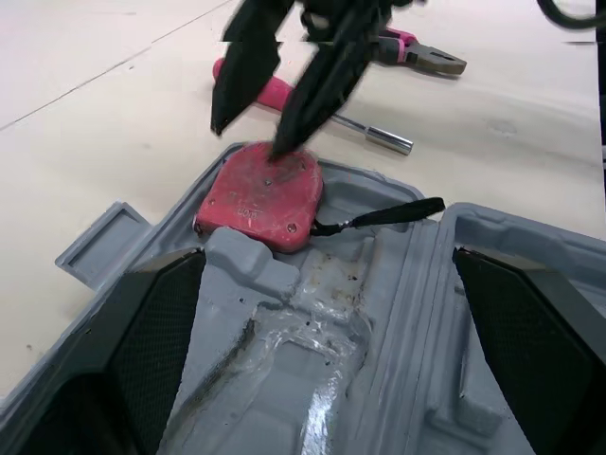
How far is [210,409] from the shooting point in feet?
0.440

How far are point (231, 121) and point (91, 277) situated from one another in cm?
10.0

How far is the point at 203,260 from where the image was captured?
0.098 m

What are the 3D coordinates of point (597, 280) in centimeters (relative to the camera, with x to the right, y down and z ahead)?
(14.1, 2.3, 17.5)

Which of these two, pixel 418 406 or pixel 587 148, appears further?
pixel 587 148

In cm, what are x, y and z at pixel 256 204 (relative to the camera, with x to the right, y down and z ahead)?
(-2.3, -1.4, 18.9)

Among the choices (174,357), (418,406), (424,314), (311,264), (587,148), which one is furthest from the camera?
(587,148)

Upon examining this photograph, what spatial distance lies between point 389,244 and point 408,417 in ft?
0.259

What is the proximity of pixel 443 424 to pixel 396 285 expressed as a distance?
5.8 cm

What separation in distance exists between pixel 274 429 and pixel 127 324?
0.293 ft

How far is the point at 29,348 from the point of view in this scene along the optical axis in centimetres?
16.0

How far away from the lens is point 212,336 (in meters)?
0.152

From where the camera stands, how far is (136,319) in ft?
0.208

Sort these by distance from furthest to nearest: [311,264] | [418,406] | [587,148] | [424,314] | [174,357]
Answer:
[587,148], [311,264], [424,314], [418,406], [174,357]

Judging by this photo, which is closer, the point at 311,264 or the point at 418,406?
the point at 418,406

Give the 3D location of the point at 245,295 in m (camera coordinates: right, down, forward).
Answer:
(-0.025, 0.029, 0.167)

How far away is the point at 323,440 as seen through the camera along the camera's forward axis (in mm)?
128

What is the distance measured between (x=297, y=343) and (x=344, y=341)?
1.9 centimetres

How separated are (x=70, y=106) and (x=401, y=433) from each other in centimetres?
32.7

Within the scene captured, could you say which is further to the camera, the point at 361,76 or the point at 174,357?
the point at 361,76

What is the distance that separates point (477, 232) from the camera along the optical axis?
18.7cm

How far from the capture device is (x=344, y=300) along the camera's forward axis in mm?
167

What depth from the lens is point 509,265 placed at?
79mm
